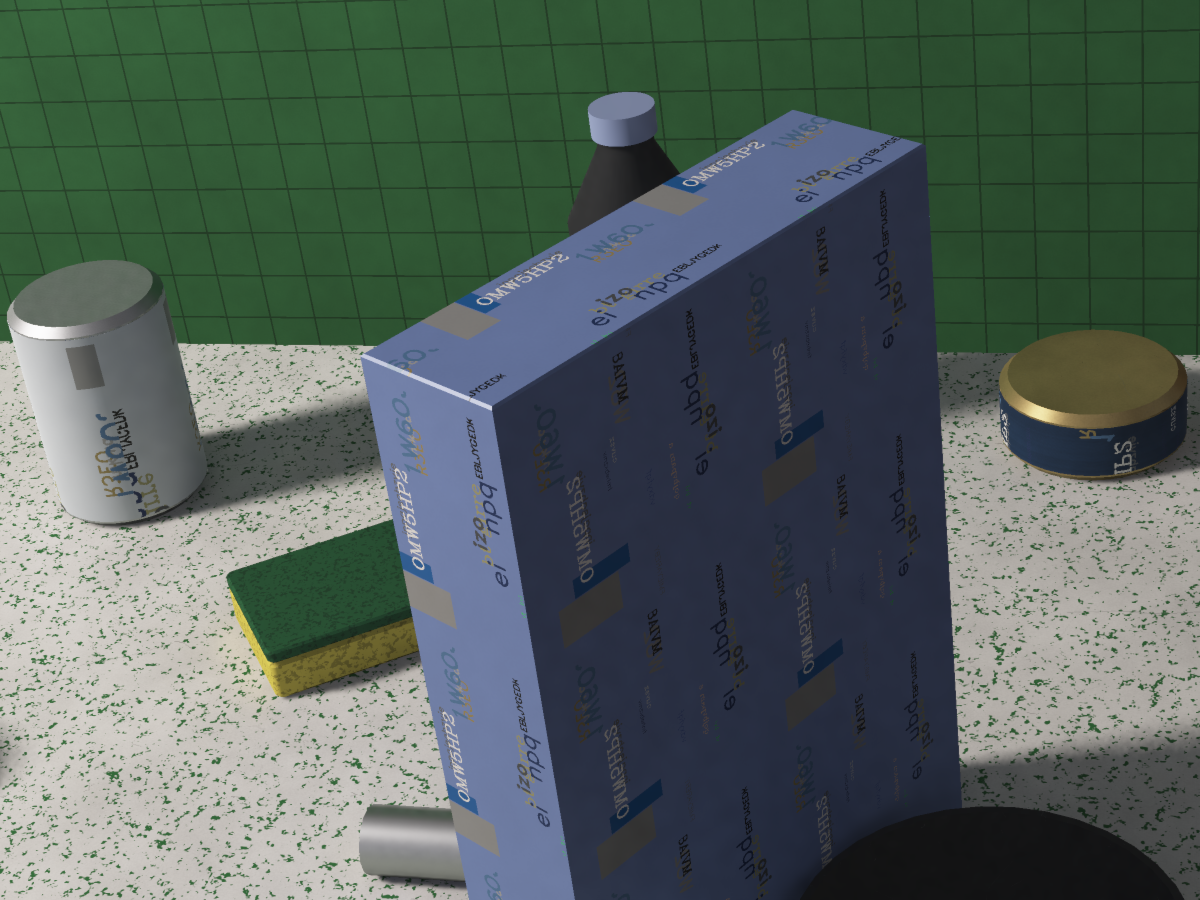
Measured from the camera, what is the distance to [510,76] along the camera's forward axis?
4.952 ft

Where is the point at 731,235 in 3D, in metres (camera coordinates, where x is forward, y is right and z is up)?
(0.709, 0.039, 0.064)

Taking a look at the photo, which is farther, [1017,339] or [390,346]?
[1017,339]

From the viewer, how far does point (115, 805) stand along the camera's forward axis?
97.0 centimetres

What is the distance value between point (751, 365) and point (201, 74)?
925 millimetres

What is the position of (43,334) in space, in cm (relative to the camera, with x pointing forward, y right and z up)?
(109.8, -25.6, 5.3)

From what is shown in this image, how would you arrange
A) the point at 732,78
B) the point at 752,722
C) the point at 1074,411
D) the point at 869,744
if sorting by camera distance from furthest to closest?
the point at 732,78, the point at 1074,411, the point at 869,744, the point at 752,722

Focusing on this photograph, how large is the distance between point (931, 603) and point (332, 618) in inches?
11.76

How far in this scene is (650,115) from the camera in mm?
1059

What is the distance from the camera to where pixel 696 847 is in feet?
2.527

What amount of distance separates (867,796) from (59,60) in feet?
3.114

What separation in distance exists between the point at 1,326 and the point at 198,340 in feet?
0.497

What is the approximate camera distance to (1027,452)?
1.091m

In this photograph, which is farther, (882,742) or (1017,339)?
(1017,339)

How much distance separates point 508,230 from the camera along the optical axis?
61.83 inches

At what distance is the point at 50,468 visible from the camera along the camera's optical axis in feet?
3.789

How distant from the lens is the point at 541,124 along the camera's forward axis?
4.995 feet
